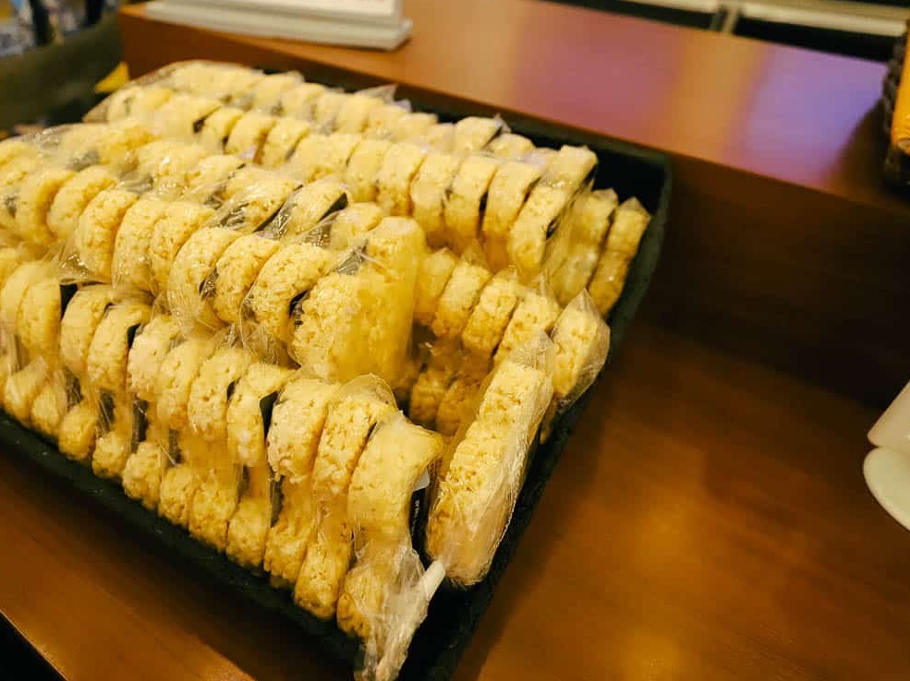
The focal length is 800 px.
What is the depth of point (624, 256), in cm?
40.0
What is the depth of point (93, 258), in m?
0.354
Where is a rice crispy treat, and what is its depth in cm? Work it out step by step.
Pixel: (347, 435)
Edge pixels: (318, 499), (374, 376)
Span in pixels = √((374 − 318)² + (499 − 376)²) = 135 px
Actual span ≈ 4.8 cm
Depth = focal length × actual span ÷ span in pixels = 800 × 4.8 ÷ 135 = 28.4 cm
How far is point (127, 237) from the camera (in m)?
0.345
